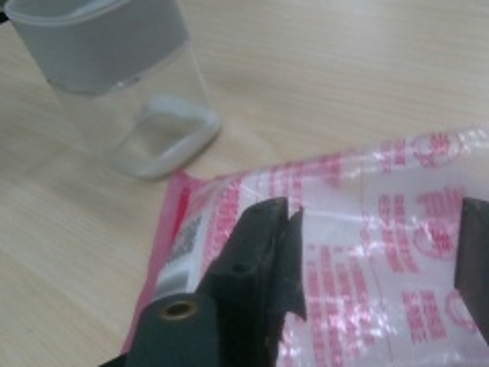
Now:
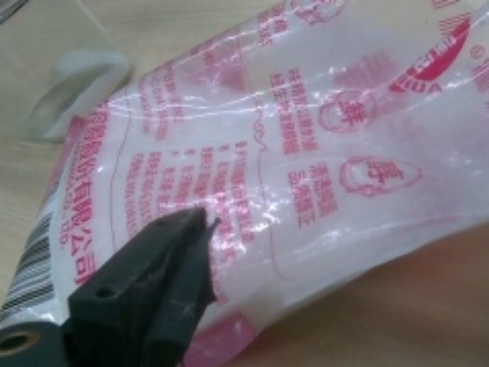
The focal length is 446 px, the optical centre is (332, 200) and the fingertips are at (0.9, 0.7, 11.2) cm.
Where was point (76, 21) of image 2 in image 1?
[187, 78]
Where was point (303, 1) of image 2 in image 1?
[421, 145]
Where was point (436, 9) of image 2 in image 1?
out of view
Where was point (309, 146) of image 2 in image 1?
[411, 266]
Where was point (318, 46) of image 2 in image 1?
[427, 184]
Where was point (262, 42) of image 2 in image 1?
[381, 168]
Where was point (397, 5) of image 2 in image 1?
out of view
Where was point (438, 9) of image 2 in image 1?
out of view
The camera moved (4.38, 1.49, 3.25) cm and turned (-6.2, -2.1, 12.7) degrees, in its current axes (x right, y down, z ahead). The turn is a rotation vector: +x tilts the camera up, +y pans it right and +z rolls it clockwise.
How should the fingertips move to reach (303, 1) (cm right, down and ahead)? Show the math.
Same point in image 1: (421, 145)
Lens distortion: small
Corrected for the turn = (421, 145) rotated by (6.2, 2.1, -12.7) degrees = (420, 74)
Shift in x = 420 − 303 = 117 px
Pixels from centre = 420 − 332 = 88 px
Depth = (focal length × move right − pixels from centre × move ahead) ÷ shift = (446 × 4.38 − 88 × 3.25) ÷ 117 = (1953.48 − 286) ÷ 117 = 1667.48 ÷ 117 = 14.3 cm
Right of the camera = (x − centre x) × depth ÷ focal length = (303 − 332) × 14.3 ÷ 446 = -0.9 cm
Down from the camera = (y − centre y) × depth ÷ focal length = (1 − 200) × 14.3 ÷ 446 = -6.4 cm
From the fingertips = (right, down, depth) − fingertips = (-0.9, -6.4, 14.3) − (0.9, 0.7, 11.2) = (-1.8, -7.1, 3.1) cm
Between the fingers? no
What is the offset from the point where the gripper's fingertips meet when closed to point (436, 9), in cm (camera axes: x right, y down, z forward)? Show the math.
Same point in image 1: out of view, so can't triangulate
Depth ≈ 13.9 cm
Right of the camera = (x − centre x) × depth ÷ focal length = (436 − 332) × 13.9 ÷ 446 = 3.2 cm
Down from the camera = (y − centre y) × depth ÷ focal length = (9 − 200) × 13.9 ÷ 446 = -6.0 cm
From the fingertips = (right, down, depth) − fingertips = (3.2, -6.0, 13.9) − (0.9, 0.7, 11.2) = (2.3, -6.7, 2.7) cm
Between the fingers? no
